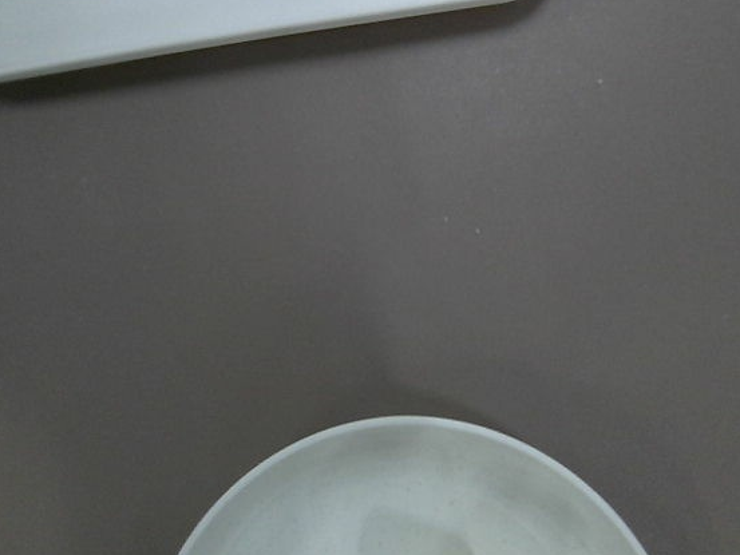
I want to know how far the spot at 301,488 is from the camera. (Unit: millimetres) I'd estimate 252 mm.
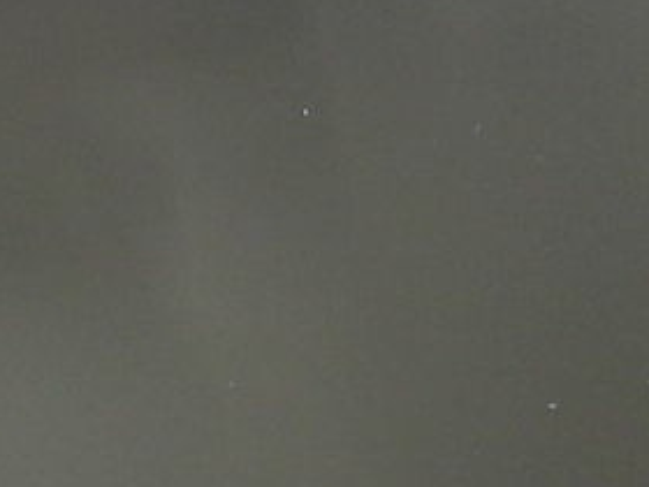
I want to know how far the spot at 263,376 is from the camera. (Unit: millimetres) I'd estimate 376 mm.
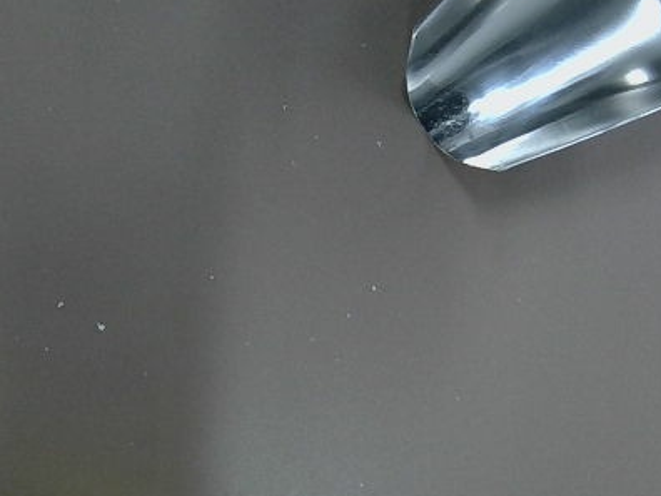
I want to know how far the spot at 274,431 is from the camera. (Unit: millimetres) I'd estimate 345 mm.
